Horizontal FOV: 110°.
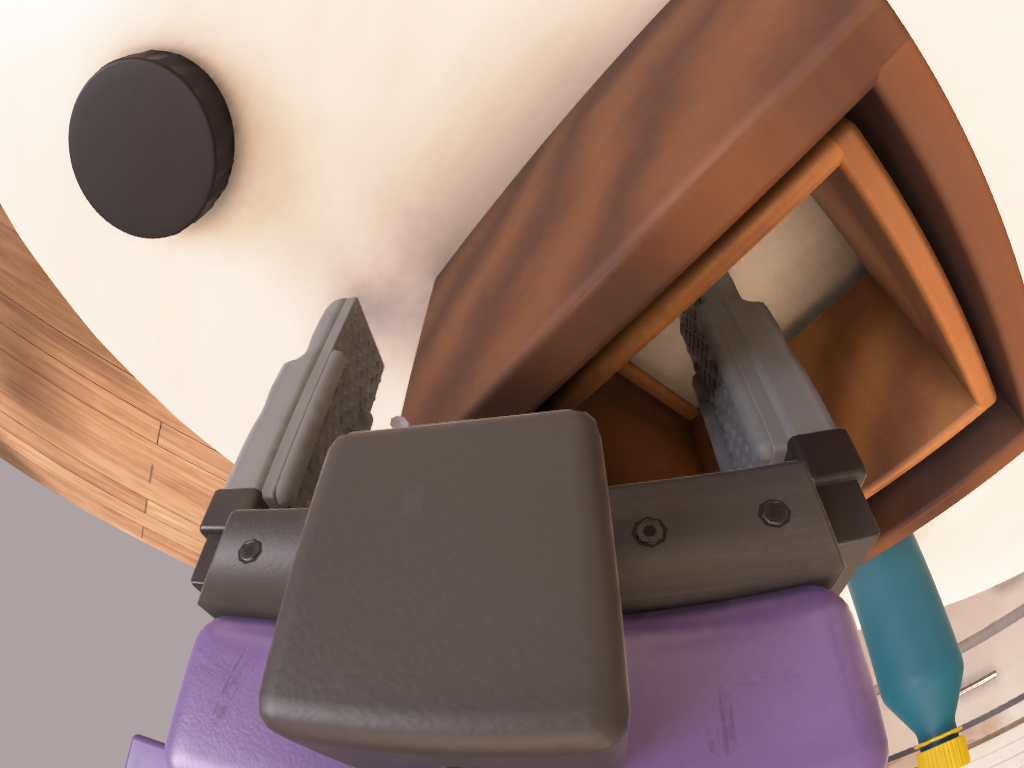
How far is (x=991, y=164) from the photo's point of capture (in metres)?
0.123

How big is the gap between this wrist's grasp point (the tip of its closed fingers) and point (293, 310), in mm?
82

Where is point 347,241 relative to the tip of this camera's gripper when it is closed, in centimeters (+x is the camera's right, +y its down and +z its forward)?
(-5.5, -2.3, 0.1)

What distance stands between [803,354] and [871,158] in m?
0.109

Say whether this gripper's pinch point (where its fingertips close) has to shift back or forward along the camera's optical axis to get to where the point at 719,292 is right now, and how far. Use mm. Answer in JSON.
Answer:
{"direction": "back", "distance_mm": 34}

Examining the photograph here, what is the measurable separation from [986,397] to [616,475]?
105mm

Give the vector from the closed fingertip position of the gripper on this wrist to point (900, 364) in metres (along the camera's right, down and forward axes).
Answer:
(0.111, 0.016, -0.030)

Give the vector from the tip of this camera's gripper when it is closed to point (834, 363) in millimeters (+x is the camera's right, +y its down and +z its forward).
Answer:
(100, 15, -8)

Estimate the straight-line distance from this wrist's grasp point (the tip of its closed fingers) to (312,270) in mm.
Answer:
71

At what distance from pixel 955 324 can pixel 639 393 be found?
0.114 meters

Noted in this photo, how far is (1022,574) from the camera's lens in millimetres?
1003

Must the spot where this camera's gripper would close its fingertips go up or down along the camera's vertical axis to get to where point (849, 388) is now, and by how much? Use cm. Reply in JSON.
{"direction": "down", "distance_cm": 2.3}

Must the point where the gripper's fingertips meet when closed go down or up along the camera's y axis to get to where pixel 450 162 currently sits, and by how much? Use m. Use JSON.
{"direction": "up", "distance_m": 0.041}

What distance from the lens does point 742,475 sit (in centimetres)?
7.1

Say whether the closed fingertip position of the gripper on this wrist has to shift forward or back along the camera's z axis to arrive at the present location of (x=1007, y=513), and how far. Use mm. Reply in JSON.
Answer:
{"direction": "forward", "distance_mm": 120}

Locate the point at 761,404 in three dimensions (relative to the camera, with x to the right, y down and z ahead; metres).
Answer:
(0.048, 0.004, 0.094)

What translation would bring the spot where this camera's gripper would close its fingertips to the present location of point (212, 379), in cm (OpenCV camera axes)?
(-12.8, 2.0, 4.1)

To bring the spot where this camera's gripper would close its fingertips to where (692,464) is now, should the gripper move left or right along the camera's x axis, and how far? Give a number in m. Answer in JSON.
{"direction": "right", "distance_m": 0.060}

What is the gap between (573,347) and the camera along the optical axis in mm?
78

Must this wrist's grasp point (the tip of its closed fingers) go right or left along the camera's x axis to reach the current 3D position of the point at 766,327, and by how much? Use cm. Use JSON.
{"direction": "right", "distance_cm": 5.4}
